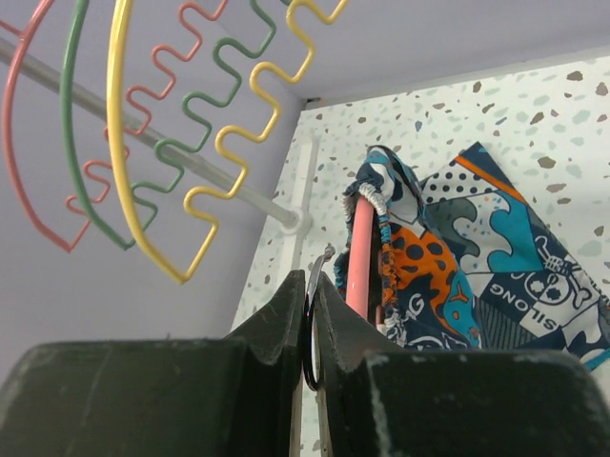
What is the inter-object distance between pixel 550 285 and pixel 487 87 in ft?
1.035

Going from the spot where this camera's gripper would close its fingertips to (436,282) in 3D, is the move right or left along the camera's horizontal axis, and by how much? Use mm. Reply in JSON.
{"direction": "right", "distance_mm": 91}

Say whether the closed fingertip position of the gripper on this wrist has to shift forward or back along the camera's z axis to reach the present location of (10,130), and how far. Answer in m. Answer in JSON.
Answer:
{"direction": "forward", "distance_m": 0.200}

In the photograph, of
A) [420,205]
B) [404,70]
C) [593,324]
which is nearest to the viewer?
[420,205]

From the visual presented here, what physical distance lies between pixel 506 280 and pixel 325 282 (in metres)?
0.412

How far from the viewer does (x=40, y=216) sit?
511 millimetres

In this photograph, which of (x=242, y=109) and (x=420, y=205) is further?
(x=242, y=109)

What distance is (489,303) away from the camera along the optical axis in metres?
0.464

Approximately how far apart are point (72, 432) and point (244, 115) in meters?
0.770

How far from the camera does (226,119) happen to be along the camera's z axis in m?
0.716

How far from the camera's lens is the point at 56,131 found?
1.689ft

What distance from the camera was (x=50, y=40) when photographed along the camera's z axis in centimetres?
49.9

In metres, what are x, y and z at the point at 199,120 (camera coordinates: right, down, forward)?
(-0.093, -0.094, 0.309)

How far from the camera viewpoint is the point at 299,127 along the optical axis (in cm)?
81.9

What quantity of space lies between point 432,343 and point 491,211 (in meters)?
0.289

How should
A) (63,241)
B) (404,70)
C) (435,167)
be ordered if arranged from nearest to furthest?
1. (63,241)
2. (435,167)
3. (404,70)

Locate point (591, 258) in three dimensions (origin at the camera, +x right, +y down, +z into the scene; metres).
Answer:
(0.313, 0.027, 0.416)

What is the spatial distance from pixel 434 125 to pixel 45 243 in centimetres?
60.7

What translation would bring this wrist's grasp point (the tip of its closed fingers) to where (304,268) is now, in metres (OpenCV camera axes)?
(-0.013, 0.044, 0.524)

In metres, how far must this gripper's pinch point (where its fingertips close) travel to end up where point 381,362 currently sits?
0.117

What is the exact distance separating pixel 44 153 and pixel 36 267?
0.514ft

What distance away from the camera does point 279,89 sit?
805mm

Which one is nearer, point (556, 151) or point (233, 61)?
point (556, 151)

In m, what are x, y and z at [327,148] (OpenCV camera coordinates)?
(0.029, -0.170, 0.741)

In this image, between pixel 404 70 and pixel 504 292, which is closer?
pixel 504 292

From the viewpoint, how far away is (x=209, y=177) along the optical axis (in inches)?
20.73

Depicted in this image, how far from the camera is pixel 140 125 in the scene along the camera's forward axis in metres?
0.438
